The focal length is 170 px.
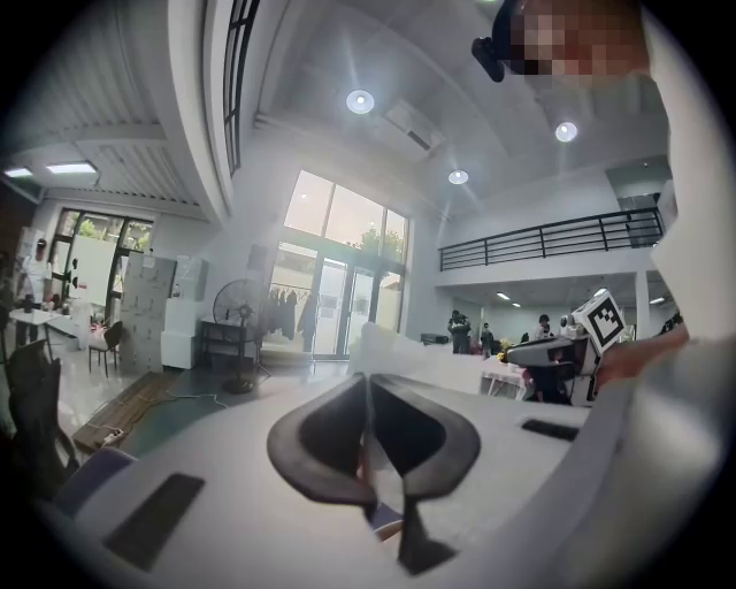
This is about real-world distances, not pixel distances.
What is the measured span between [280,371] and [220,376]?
102.5cm

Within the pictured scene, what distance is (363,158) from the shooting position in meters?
3.657

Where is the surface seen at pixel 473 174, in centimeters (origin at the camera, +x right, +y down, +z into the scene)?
(303.4, -333.3, 389.0)

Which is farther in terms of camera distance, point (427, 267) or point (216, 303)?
point (427, 267)

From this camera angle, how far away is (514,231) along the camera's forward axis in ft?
11.948

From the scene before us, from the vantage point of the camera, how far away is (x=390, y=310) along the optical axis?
4811mm

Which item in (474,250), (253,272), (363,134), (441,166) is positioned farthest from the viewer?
(474,250)

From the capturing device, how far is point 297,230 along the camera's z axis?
3441mm

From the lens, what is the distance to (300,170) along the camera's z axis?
3248 millimetres

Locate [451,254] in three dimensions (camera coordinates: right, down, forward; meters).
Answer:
(2.807, -1.219, 5.301)

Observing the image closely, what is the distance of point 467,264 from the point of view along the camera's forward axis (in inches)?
187.69

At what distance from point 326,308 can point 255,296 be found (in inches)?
61.38

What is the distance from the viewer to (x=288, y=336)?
112.57 inches

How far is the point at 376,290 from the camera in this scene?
4571 millimetres

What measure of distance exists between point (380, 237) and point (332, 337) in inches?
115.67

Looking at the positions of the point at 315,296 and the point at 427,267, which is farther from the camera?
the point at 427,267

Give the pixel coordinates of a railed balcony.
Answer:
(552, 243)

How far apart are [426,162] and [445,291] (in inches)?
161.67
